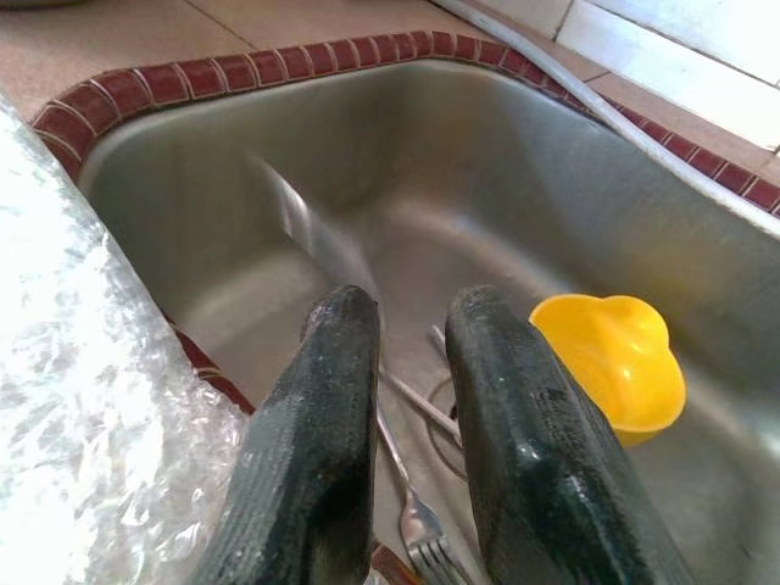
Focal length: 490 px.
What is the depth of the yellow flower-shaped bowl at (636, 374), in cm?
30.4
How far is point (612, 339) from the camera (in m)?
0.34
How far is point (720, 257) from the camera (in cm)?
30.5
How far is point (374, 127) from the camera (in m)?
0.35
